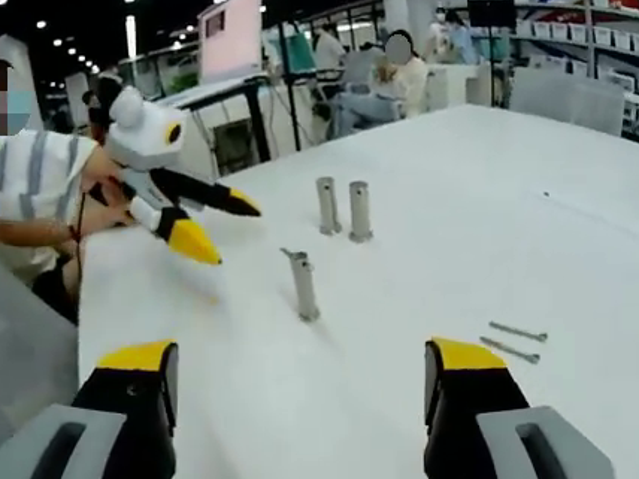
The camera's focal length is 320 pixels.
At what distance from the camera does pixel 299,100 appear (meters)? 2.101 meters
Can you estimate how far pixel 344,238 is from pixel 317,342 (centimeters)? 15.0 centimeters
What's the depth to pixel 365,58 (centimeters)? 256.7 centimeters
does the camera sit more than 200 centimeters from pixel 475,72 Yes
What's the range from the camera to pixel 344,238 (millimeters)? 360 millimeters
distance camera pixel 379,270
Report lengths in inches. 11.9 inches
